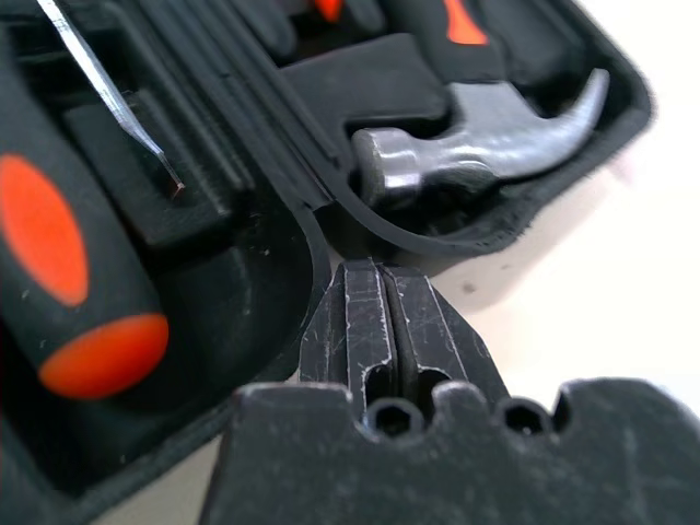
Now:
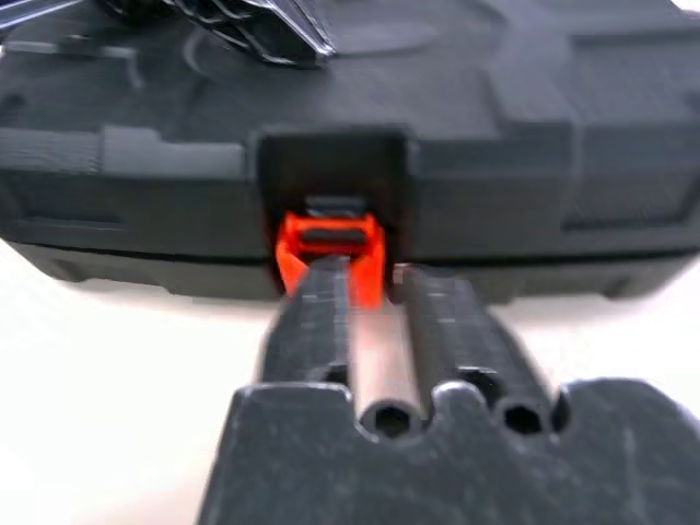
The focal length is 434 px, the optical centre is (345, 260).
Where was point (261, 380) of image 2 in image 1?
on the gripper
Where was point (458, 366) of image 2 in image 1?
on the gripper
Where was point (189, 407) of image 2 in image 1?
out of view
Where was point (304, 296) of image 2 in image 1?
on the gripper
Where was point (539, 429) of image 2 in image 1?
on the gripper
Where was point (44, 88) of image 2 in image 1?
out of view
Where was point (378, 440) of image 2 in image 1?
on the gripper
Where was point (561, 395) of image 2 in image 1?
on the gripper
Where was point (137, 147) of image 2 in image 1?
out of view
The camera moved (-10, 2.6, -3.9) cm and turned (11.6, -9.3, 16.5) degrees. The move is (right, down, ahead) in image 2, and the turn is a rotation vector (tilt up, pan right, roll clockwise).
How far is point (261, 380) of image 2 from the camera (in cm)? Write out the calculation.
Same point in image 1: it moves with the camera, so can't triangulate
Estimated depth ≈ 6.6 cm
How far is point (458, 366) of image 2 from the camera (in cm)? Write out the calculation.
Same point in image 1: it moves with the camera, so can't triangulate
Estimated depth ≈ 6.7 cm
